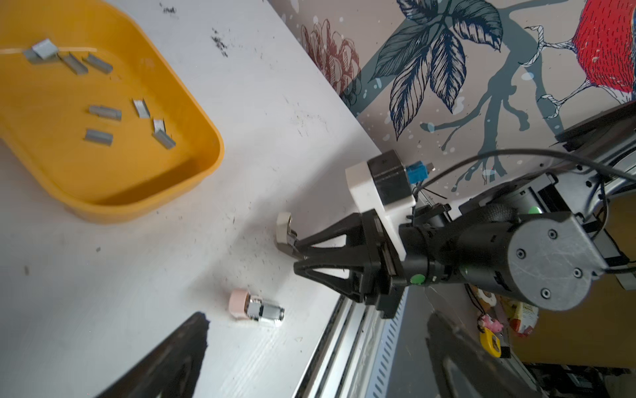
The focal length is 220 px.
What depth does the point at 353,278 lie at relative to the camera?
23.5 centimetres

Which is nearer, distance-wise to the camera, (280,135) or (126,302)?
(126,302)

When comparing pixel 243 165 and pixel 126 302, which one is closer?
pixel 126 302

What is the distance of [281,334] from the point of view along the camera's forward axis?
302 millimetres

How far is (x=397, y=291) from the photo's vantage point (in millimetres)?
199

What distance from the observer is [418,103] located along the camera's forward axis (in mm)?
631

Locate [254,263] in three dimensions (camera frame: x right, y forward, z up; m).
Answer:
(-0.088, 0.319, -0.092)

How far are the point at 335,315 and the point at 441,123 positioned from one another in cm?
55.5

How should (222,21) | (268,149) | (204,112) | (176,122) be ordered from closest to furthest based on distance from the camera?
(204,112) → (176,122) → (268,149) → (222,21)

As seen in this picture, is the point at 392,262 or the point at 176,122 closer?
the point at 392,262

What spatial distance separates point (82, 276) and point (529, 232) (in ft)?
1.248

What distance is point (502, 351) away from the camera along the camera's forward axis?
0.600 metres

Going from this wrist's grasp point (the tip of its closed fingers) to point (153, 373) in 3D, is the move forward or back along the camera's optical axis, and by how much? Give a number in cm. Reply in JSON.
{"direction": "back", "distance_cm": 3.0}

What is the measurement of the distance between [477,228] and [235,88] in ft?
1.439

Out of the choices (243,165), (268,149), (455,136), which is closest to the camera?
(243,165)

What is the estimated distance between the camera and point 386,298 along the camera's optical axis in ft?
0.668

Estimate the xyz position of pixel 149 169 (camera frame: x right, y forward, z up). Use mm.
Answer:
(-212, 283, 29)

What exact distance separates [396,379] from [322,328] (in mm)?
167

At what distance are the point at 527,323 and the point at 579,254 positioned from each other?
26.49 inches

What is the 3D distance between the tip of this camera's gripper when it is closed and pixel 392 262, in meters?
0.133

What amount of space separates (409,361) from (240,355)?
0.320 m

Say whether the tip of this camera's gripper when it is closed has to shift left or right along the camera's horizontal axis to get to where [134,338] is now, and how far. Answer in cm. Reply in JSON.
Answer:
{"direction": "left", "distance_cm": 17.7}

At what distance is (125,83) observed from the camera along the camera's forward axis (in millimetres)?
308

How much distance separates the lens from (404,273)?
198 mm

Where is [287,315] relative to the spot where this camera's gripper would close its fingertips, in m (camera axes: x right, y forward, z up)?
(-0.040, 0.223, -0.110)

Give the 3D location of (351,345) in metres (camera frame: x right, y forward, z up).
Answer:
(0.055, 0.358, -0.227)

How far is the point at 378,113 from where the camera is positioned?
27.72 inches
